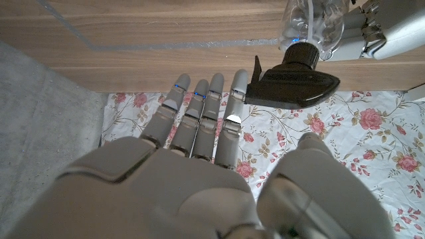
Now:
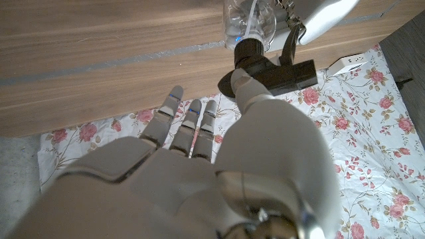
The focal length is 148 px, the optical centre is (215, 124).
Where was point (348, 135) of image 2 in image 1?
[413, 180]
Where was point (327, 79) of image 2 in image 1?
[402, 104]
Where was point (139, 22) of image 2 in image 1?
[196, 12]
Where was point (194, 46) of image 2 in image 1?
[243, 41]
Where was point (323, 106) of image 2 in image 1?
[385, 136]
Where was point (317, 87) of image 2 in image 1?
[383, 112]
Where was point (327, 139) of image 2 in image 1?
[379, 176]
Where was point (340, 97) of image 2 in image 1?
[415, 130]
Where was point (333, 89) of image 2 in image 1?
[406, 119]
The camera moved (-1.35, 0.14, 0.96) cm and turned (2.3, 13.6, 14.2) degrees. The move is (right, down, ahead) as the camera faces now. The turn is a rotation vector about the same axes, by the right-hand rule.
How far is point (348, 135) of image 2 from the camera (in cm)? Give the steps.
In image 1: (413, 180)
Lens distortion: small, but non-square pixels can throw off triangulation
Depth ≈ 67.0 cm
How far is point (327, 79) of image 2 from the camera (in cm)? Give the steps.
In image 1: (402, 104)
Lens distortion: small
Corrected for the turn = (402, 104) rotated by (-2.3, -13.6, -14.2) degrees = (323, 82)
Shift in x = 323 - 327 = -4 px, too small to triangulate
Depth ≈ 74.0 cm
